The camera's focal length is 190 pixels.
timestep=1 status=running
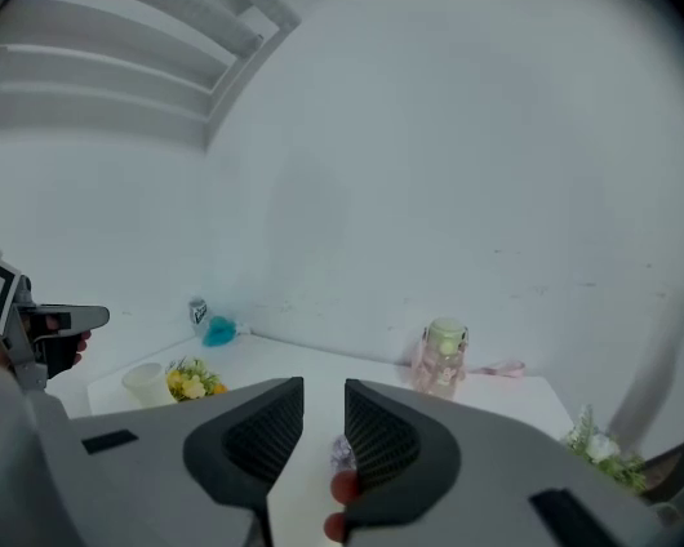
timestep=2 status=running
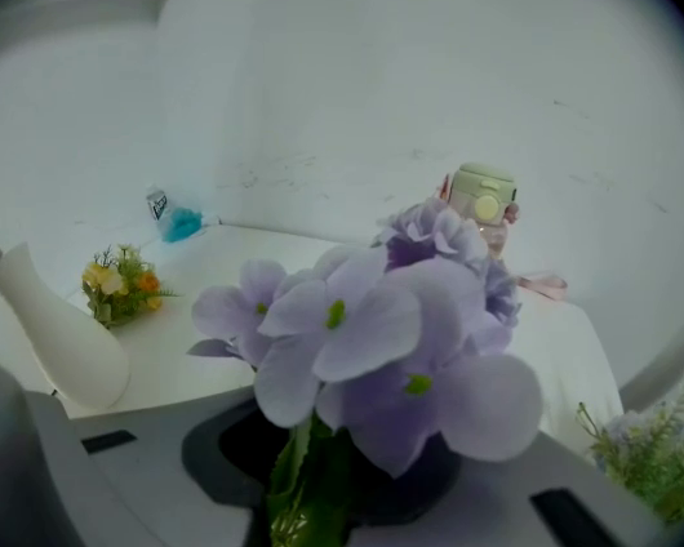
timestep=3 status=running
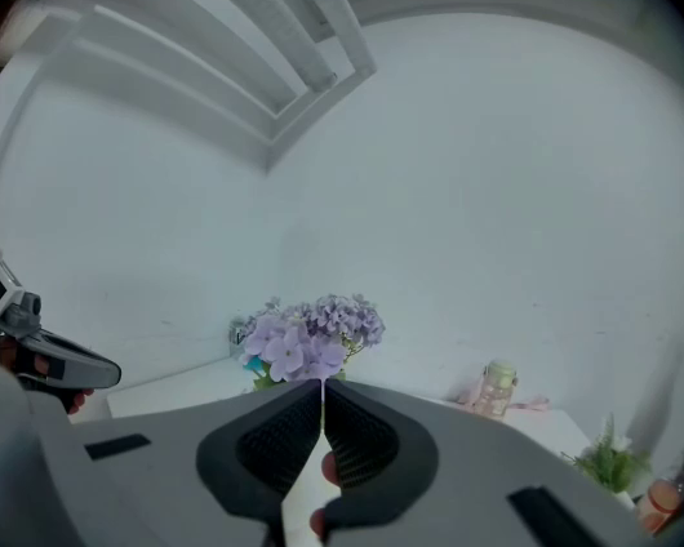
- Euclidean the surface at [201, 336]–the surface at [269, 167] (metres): 0.785
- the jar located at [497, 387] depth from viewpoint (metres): 0.332
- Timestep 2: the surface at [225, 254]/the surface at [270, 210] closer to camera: surface at [225, 254]
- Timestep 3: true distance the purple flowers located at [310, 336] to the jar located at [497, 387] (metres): 0.460
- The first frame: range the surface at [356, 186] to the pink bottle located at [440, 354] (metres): 0.427
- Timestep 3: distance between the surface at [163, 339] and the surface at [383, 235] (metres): 0.768
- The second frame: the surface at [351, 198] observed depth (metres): 0.370
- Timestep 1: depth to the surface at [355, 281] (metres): 0.525
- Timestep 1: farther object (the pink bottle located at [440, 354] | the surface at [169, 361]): surface at [169, 361]
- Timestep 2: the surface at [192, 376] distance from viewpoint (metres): 0.169
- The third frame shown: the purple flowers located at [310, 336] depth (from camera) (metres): 0.152
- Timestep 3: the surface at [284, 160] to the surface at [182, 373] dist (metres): 0.932
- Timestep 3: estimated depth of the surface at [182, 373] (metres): 0.471
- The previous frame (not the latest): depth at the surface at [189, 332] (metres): 0.220
